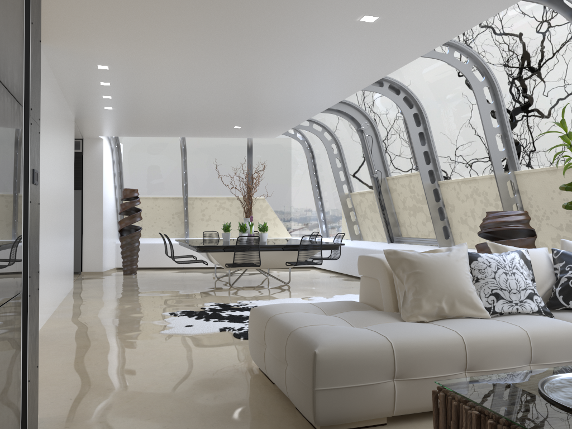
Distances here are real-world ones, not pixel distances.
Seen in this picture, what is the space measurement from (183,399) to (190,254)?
8.75 m

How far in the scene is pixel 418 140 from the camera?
7482 millimetres

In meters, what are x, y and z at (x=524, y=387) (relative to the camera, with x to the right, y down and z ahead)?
(0.98, 0.72, 2.05)

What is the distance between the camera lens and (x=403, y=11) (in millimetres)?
4209

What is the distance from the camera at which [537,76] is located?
5.46 metres

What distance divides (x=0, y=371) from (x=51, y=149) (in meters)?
4.71

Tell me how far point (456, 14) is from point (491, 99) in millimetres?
2221

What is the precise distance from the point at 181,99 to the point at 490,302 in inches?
211

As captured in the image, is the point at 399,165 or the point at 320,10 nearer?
the point at 320,10

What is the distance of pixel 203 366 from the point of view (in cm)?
382

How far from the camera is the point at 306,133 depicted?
37.0 ft

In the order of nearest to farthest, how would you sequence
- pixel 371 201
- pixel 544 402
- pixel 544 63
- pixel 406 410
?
pixel 544 402 < pixel 406 410 < pixel 544 63 < pixel 371 201

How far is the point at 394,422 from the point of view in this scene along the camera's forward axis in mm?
2748

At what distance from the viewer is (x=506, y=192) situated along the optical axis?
6089 mm

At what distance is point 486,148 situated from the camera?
6.49 metres

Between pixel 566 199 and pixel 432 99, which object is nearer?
pixel 566 199

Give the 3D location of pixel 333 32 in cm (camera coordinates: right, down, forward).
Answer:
(45, -172, 468)

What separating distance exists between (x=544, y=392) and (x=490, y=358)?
893 mm

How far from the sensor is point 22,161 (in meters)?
2.07

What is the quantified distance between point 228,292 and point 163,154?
5044mm

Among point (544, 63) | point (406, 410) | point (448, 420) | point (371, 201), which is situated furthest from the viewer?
point (371, 201)

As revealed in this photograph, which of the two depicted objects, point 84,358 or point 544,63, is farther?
point 544,63

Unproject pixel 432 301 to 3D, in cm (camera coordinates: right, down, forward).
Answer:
(94, 56, 318)
